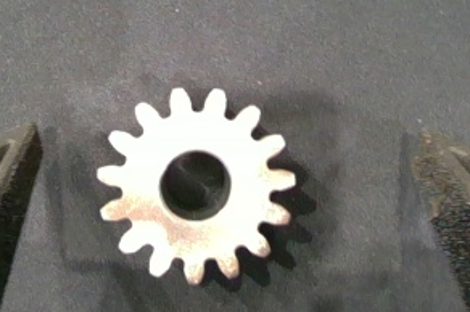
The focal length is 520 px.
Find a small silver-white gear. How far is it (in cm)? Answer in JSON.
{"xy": [195, 240], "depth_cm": 11.2}
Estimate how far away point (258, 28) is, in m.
0.14
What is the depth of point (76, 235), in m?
0.14
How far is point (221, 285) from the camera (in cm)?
13.9
